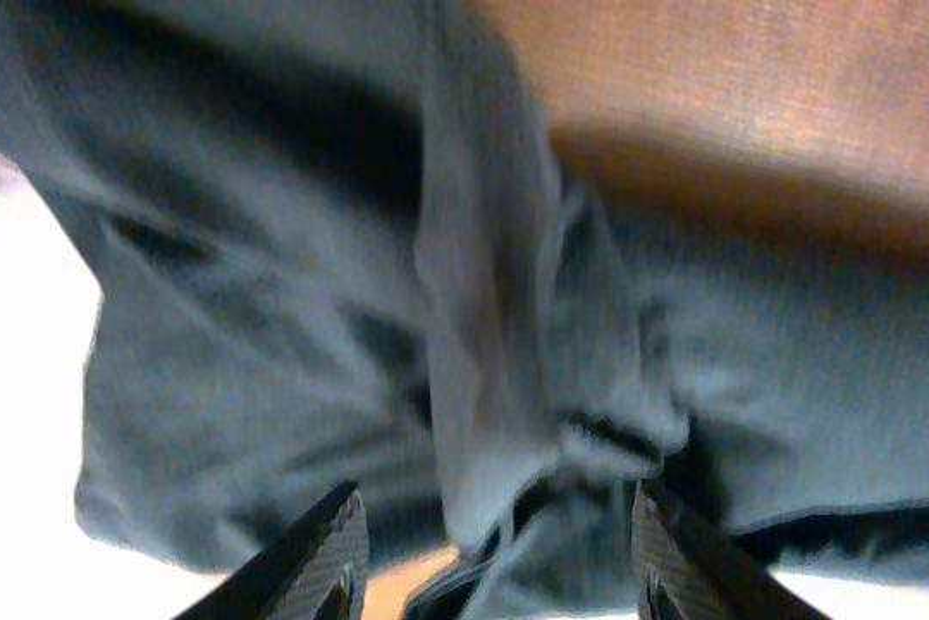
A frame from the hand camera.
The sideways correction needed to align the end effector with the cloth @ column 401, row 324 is 2.9 centimetres to the left.
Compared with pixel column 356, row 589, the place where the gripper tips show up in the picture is higher.
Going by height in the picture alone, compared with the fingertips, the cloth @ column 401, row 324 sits higher.
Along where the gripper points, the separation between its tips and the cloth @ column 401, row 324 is 7.1 centimetres.
